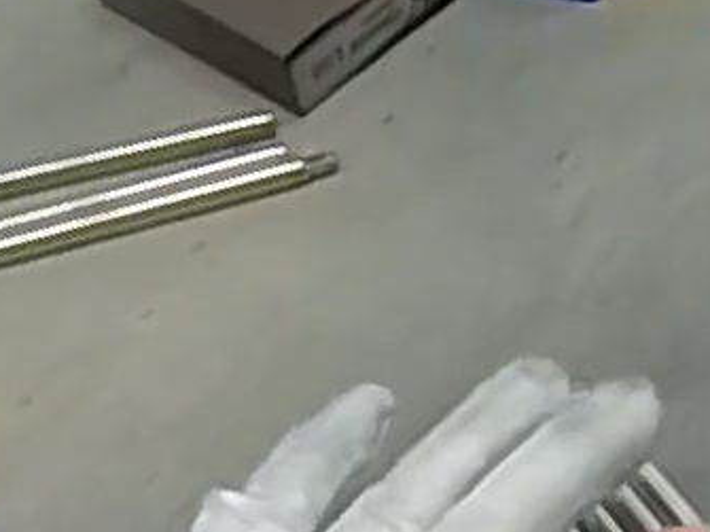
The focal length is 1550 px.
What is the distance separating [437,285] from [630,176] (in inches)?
2.44

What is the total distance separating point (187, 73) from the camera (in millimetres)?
488

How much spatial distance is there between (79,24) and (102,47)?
0.054ft

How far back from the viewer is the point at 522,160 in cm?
43.3

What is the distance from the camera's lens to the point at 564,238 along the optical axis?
0.412 m

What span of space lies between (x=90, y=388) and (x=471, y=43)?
0.511 ft

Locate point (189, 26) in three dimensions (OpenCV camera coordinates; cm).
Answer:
(-5.0, -7.4, 48.5)

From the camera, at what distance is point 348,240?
0.427 metres

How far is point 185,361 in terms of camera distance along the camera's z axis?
410mm

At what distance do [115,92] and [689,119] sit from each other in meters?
0.178

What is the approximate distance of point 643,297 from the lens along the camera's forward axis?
394 mm

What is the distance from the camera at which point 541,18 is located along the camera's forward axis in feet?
1.557

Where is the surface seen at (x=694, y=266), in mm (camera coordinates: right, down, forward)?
(88, 0, 395)

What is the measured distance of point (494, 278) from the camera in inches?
16.08

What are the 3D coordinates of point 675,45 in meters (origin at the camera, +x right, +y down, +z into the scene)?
(0.096, -0.066, 0.455)

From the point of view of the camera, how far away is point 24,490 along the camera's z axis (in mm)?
391
